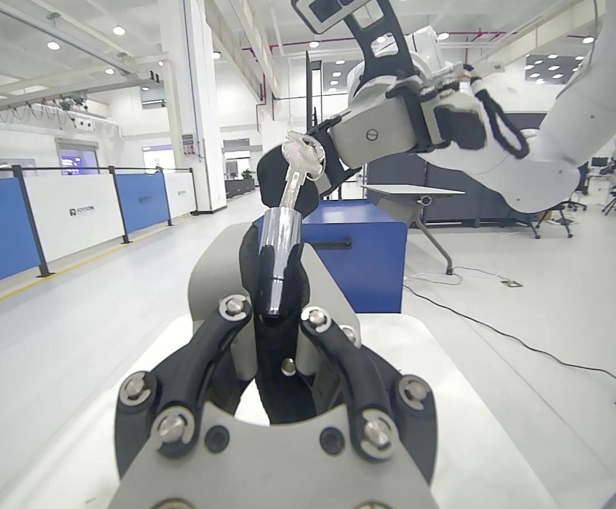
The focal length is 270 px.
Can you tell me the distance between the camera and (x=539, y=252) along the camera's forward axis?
3103mm

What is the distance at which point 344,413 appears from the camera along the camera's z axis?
66 mm

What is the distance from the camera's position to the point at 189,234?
4285 mm

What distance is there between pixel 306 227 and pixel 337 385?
0.640m

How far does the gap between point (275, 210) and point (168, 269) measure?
300.0 cm

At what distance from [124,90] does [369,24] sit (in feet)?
24.612

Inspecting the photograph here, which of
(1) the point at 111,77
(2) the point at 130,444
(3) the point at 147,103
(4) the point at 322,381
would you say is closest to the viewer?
(2) the point at 130,444

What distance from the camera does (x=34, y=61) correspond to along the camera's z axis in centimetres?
407.9

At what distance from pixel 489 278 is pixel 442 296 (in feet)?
2.034

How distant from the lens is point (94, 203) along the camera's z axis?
332.1 cm

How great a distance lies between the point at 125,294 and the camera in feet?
7.084

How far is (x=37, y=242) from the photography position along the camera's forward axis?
254.2 cm

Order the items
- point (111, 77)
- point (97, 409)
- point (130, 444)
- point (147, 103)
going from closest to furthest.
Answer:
point (130, 444)
point (97, 409)
point (111, 77)
point (147, 103)

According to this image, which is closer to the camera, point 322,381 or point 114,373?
point 322,381

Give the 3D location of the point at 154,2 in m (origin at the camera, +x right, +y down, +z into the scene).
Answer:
(-2.609, -4.365, 4.069)

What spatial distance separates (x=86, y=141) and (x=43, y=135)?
784 millimetres

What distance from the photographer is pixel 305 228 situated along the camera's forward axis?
708 millimetres

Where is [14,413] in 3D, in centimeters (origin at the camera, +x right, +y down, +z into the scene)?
(-130.0, 71.6, 98.3)

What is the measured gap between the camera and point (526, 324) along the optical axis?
69.32 inches

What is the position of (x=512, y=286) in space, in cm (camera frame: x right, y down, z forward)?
(163.6, 25.8, 229.8)

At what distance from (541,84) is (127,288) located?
858.3 cm

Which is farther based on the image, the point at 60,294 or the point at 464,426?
the point at 60,294
